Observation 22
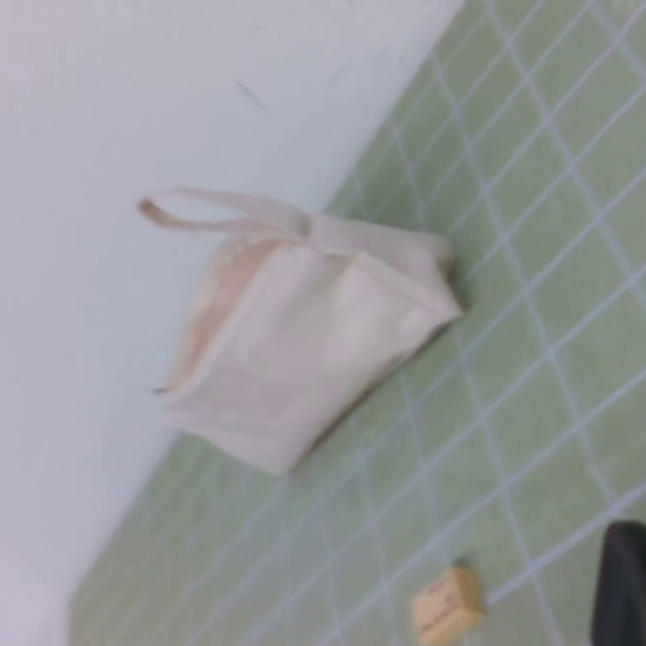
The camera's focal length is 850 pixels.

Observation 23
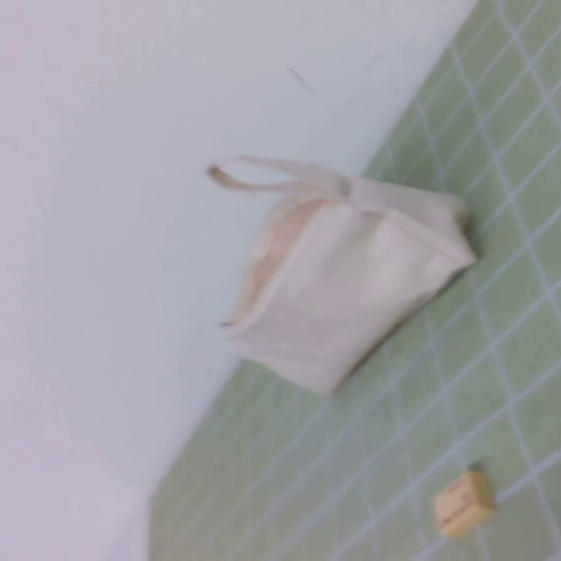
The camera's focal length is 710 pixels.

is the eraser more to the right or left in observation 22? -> right
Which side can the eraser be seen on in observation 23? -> right
